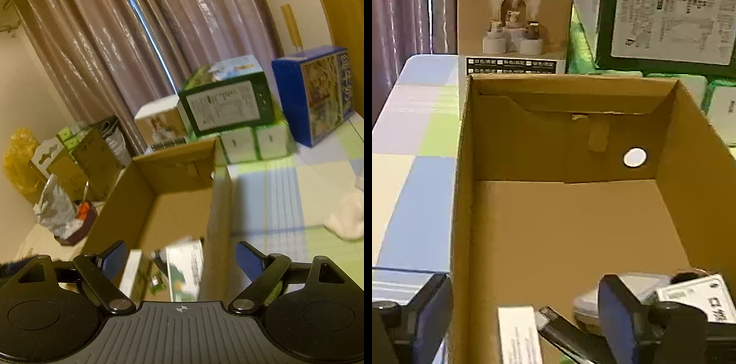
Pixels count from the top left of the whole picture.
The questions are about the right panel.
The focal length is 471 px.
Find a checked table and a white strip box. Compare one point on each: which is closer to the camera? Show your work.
Checked table: pixel (408, 199), depth ≈ 48.9 cm
White strip box: pixel (521, 355), depth ≈ 30.6 cm
Compare the depths: 30.6 < 48.9
Answer: white strip box
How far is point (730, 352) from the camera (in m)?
0.087
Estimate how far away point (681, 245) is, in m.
0.449
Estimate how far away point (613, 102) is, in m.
0.460
